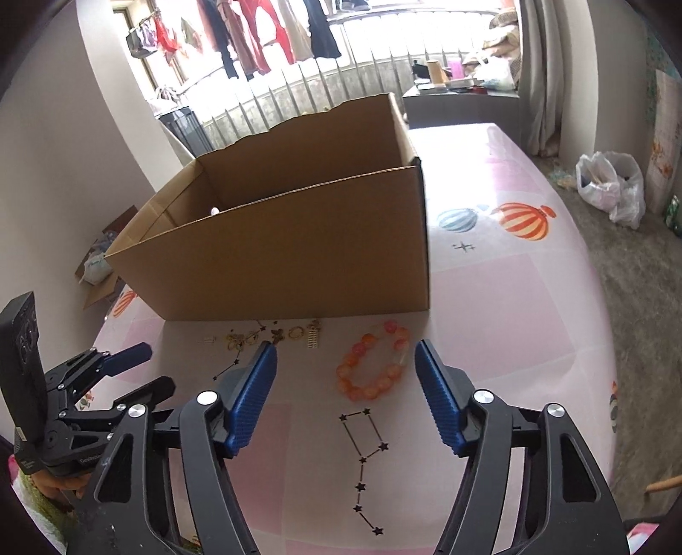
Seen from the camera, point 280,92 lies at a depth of 64.2 inches.
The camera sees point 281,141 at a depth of 10.8 inches.
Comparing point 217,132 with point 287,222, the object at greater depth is point 217,132.
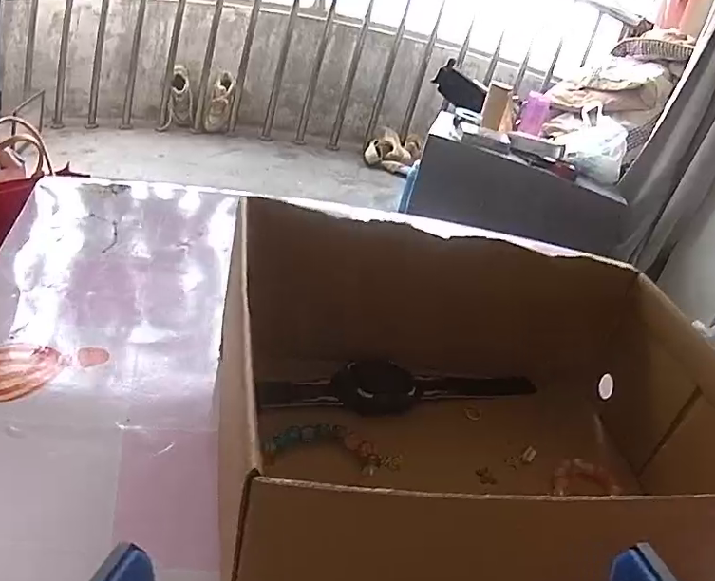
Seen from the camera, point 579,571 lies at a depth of 8.4 inches.
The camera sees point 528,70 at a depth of 92.8 inches.
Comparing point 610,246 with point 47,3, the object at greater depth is point 47,3.
